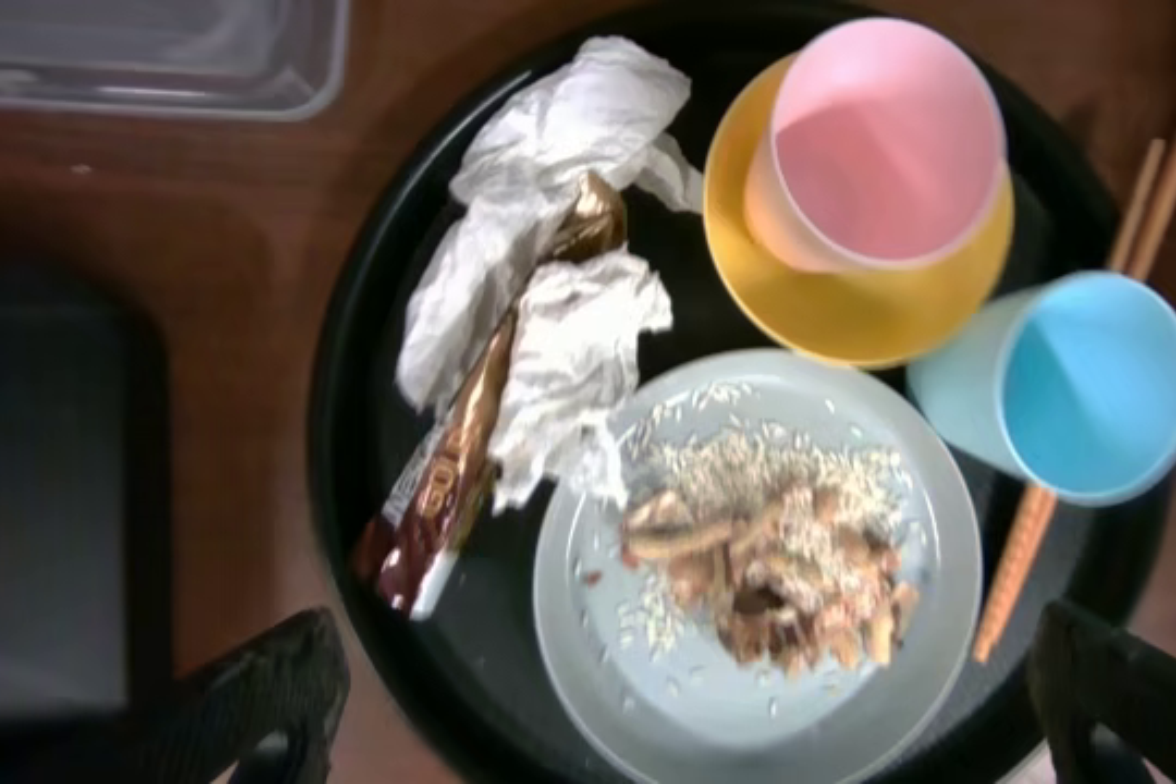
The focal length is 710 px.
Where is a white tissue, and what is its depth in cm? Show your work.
Position in the image: (584, 123)
Endpoints: (408, 305), (689, 88)
Apparent size = √((689 - 408)² + (305 - 88)²) = 355 px
Real size ≈ 13.4 cm
Distance = focal length · real size / apparent size = 710 · 13.4 / 355 = 26.8 cm
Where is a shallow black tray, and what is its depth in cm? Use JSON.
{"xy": [458, 663], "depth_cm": 28.9}
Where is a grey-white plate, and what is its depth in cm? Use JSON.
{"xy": [689, 717], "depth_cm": 30.3}
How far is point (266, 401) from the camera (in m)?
0.28
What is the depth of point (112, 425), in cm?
26.0
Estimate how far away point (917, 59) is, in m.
0.22
